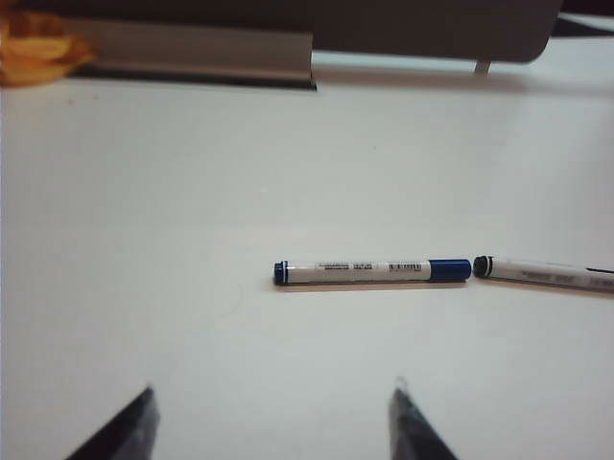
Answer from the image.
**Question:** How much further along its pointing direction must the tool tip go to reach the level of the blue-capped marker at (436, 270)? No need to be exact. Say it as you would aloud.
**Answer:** Twenty centimetres

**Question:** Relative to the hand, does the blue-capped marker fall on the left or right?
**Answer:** Right

